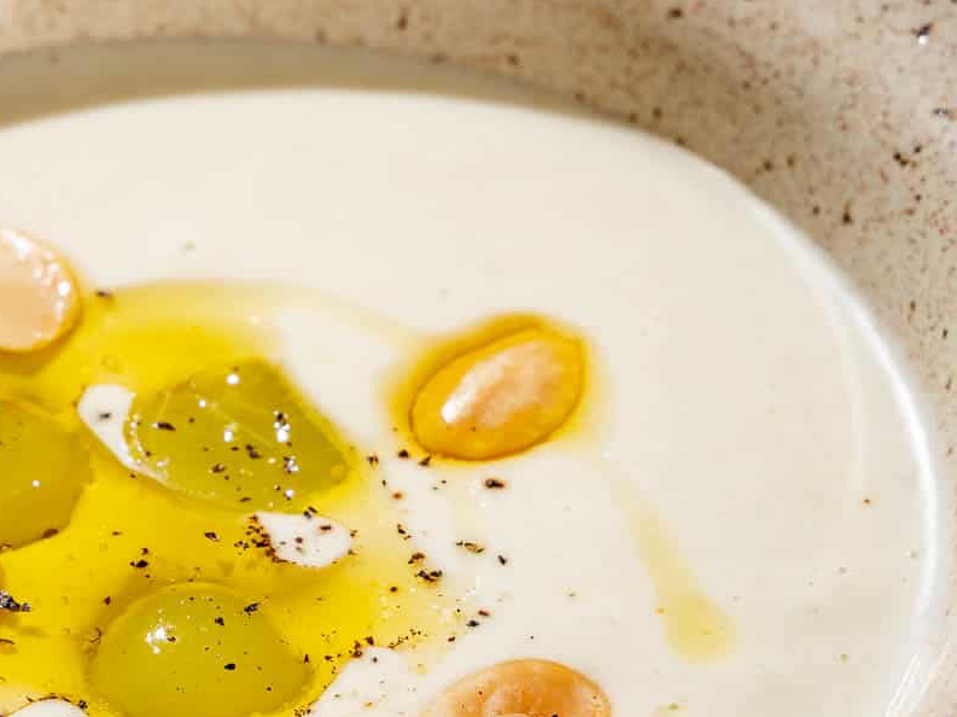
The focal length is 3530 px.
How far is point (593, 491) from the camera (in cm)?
36.0
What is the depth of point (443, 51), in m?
0.41
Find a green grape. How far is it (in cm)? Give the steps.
Location: (237, 438)
Opposite edges: (127, 419), (350, 462)
Apparent size = √((350 − 127)² + (462 − 419)²) = 227 px
Real size ≈ 2.4 cm
Depth = focal length × real size ÷ apparent size = 3530 × 2.4 ÷ 227 = 37.3 cm
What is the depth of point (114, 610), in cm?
35.0
